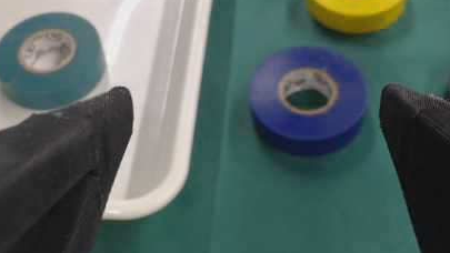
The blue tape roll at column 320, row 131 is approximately 7.3 centimetres in width.
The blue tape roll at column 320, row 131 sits 42.8 centimetres from the camera.
